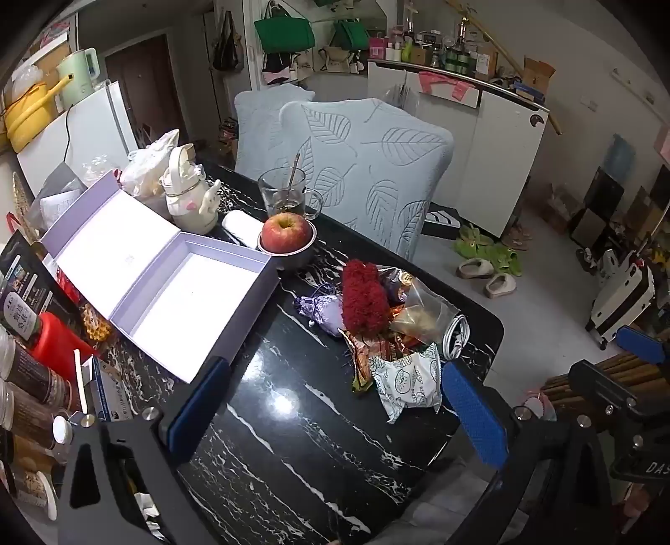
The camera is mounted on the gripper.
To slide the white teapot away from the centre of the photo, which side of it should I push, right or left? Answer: right
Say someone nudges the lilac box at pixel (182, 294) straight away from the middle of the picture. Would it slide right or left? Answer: left
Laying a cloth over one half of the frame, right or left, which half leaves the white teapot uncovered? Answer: right
